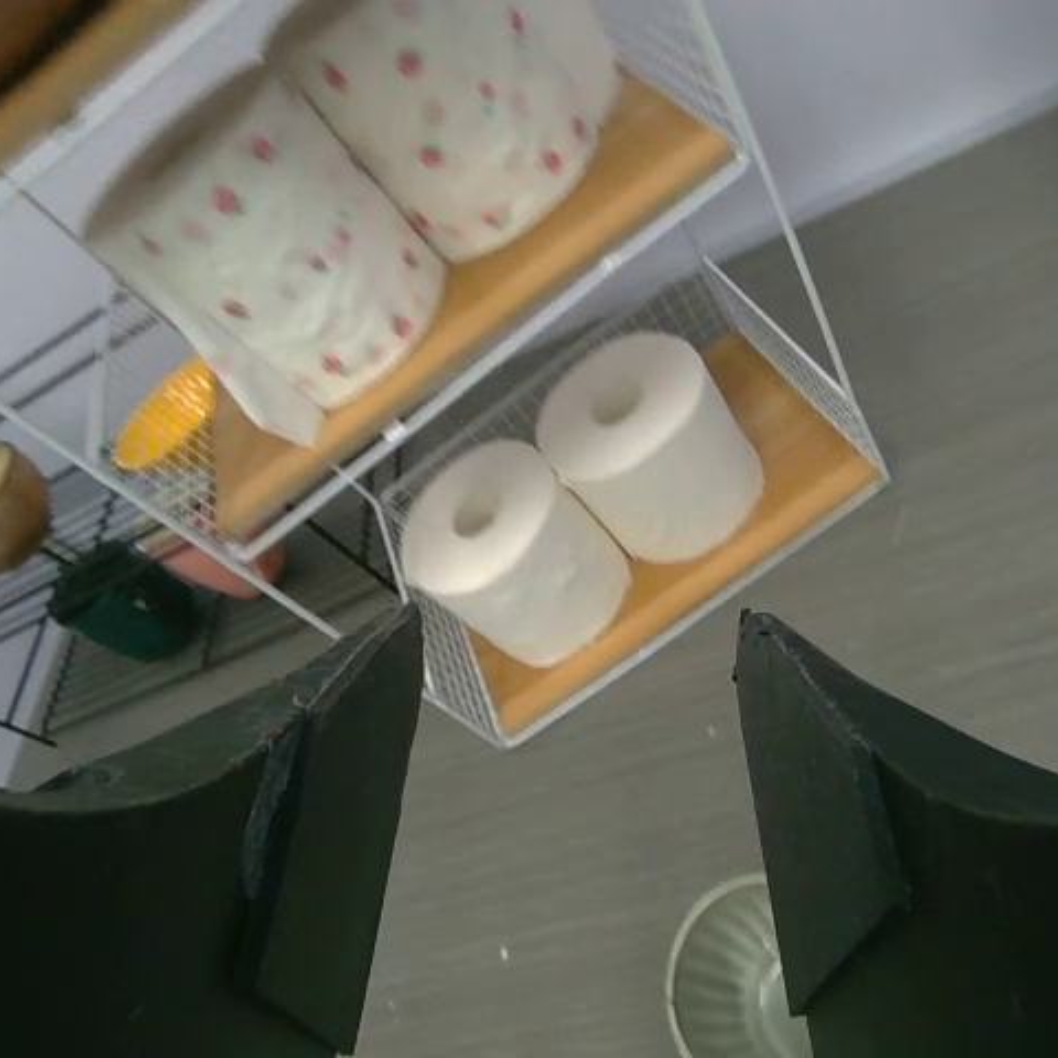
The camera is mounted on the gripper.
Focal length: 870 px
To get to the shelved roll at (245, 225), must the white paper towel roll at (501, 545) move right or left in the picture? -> left
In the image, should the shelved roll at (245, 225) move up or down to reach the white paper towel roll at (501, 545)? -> down
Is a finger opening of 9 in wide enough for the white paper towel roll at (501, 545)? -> Yes
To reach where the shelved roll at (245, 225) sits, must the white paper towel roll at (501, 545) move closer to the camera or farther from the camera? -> closer
